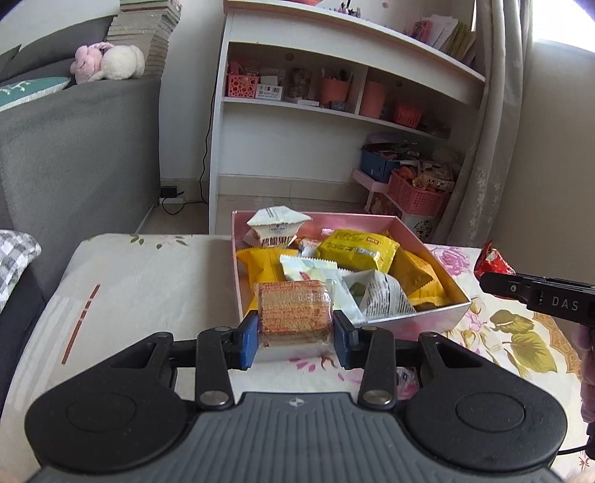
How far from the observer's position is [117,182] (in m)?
0.575

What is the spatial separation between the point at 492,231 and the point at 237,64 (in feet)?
3.651

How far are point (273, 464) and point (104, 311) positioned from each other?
0.882 feet

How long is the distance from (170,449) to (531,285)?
0.648ft

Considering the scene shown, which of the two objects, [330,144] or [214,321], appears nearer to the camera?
[214,321]

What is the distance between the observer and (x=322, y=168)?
121.7 cm

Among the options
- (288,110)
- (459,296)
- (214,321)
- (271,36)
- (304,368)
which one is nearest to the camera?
(304,368)

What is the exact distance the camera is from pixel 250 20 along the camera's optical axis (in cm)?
49.5

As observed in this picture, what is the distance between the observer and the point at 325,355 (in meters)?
0.241

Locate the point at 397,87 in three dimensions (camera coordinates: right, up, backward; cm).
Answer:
(44.9, 72.6, -99.9)

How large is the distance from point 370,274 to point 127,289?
256 millimetres

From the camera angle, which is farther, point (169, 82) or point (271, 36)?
point (169, 82)

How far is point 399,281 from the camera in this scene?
0.287 metres

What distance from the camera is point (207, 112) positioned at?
0.926 m

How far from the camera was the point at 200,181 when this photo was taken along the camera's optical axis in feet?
3.508

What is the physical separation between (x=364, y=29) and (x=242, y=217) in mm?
606

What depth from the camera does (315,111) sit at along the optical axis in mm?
1047

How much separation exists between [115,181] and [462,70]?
3.352 feet

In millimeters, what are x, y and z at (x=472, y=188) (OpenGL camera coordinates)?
(588, 214, -762)

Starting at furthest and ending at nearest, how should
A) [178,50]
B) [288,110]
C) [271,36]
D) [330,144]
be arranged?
[330,144] > [288,110] > [178,50] > [271,36]

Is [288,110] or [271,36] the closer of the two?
[271,36]

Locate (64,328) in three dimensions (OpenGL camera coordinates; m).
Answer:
(-0.232, -0.076, -0.198)

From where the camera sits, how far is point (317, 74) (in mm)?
909
